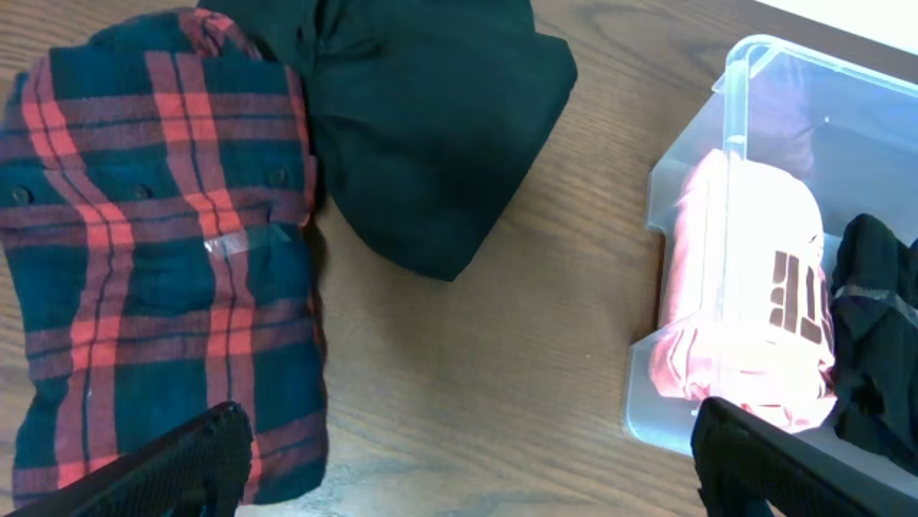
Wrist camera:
nearest fingertip candidate the plaid shirt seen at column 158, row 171 vs the container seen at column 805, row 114	plaid shirt
